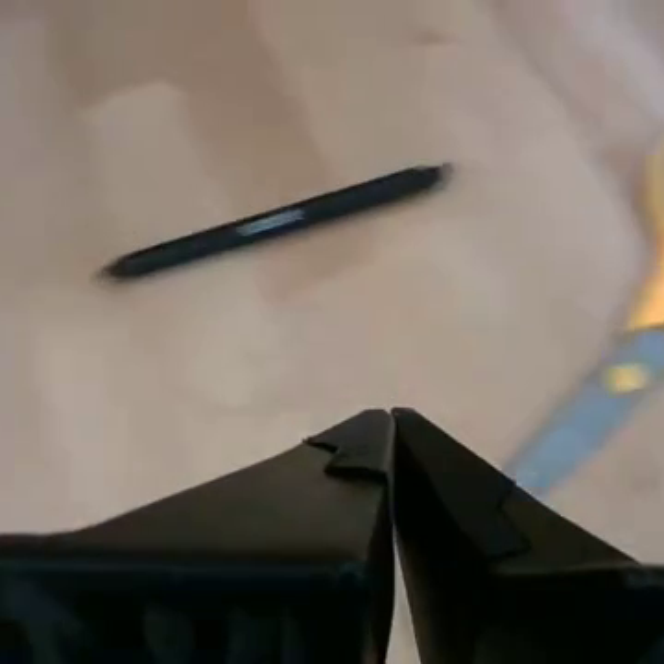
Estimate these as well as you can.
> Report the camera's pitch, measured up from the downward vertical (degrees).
20
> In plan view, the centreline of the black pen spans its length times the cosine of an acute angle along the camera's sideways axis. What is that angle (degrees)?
15
